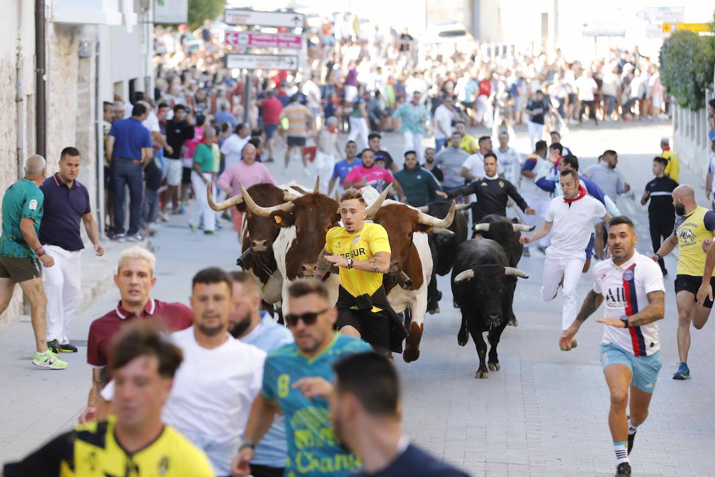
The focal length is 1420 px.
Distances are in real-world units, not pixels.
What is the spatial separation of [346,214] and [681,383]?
13.5ft

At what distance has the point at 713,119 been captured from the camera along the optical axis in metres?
26.1

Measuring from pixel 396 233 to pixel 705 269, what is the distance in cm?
262

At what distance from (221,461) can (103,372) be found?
1.28 m

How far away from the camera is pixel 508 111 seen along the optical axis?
143 feet

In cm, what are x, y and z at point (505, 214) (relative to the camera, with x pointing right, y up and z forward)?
(190, 30, 1834)

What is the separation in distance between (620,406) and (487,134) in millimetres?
32904

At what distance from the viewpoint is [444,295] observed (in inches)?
732

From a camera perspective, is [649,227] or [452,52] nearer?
[649,227]

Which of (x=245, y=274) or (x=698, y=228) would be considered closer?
(x=245, y=274)

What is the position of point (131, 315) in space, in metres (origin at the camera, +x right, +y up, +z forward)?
(-1.11, -0.38, 6.98)

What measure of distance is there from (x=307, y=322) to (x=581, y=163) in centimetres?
2812

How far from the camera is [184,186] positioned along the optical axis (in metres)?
26.8

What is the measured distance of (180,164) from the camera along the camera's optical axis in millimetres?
24057

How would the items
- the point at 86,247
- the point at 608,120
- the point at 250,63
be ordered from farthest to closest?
the point at 608,120 → the point at 250,63 → the point at 86,247

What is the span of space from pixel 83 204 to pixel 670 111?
35.2 meters

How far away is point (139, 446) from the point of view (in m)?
4.53

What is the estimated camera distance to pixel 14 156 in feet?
51.6

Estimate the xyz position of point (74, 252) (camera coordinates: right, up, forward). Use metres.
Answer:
(-2.66, -0.13, 13.33)

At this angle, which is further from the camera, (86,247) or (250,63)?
(250,63)

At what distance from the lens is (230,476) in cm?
593

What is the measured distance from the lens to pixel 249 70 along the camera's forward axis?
2864 centimetres

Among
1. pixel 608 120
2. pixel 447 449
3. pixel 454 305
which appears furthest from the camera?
pixel 608 120
